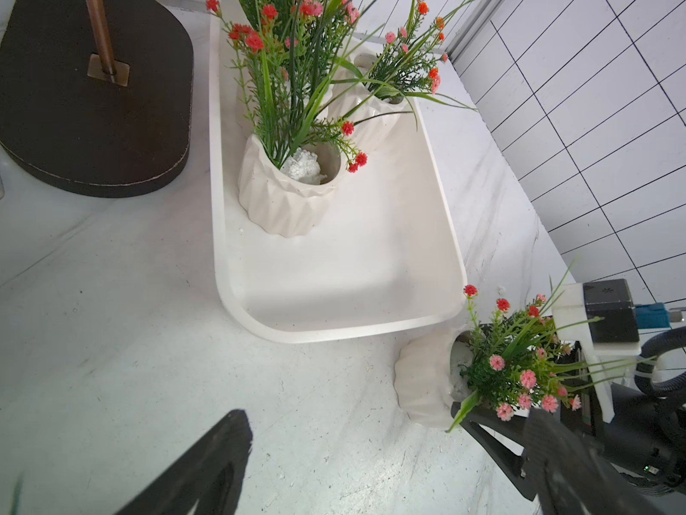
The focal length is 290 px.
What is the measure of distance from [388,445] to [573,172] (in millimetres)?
632

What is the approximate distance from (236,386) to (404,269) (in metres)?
0.221

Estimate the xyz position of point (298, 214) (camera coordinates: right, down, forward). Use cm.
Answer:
(-3.9, -3.8, 27.7)

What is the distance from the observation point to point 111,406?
217 millimetres

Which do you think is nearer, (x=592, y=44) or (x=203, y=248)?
(x=203, y=248)

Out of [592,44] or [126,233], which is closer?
[126,233]

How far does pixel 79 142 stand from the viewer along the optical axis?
0.827 ft

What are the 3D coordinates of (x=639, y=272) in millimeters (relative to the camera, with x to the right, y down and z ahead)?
(604, 28, 514)

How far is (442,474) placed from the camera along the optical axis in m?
0.298

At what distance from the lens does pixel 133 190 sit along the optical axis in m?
0.264

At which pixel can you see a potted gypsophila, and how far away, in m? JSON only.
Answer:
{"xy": [424, 378], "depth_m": 0.269}

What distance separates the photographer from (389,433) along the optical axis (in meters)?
0.289

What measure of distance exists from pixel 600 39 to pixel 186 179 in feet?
2.361

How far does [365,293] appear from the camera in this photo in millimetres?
332

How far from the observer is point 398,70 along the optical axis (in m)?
0.317

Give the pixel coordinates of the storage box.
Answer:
(347, 327)

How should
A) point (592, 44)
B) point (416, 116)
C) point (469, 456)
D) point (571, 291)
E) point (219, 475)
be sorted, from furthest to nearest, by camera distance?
point (592, 44)
point (416, 116)
point (469, 456)
point (571, 291)
point (219, 475)

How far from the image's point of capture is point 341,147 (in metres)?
0.250

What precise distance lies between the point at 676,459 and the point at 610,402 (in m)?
0.051
